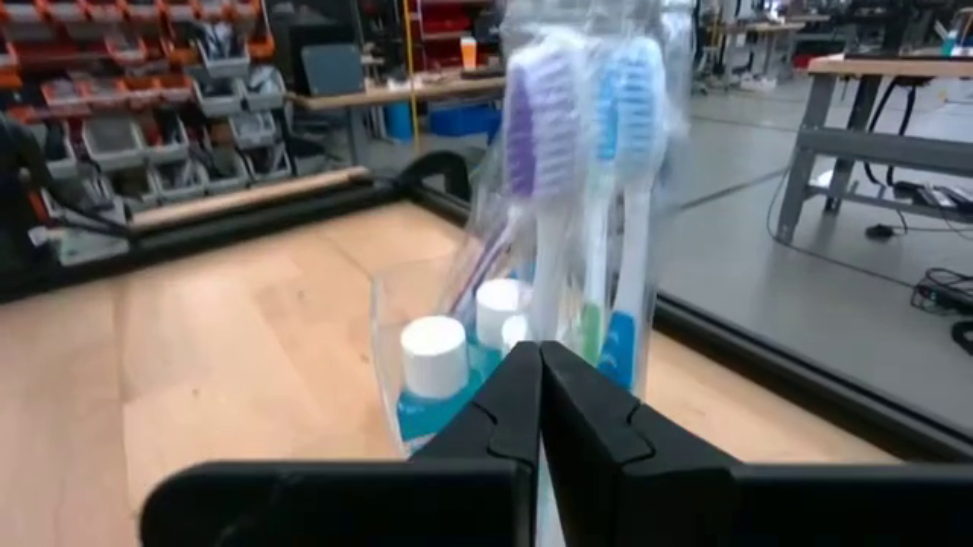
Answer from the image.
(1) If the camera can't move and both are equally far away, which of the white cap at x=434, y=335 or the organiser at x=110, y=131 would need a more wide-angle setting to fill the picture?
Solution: the organiser
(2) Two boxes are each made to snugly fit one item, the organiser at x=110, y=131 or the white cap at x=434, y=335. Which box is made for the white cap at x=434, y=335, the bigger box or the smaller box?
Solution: the smaller box
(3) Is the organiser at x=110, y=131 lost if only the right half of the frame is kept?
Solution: yes
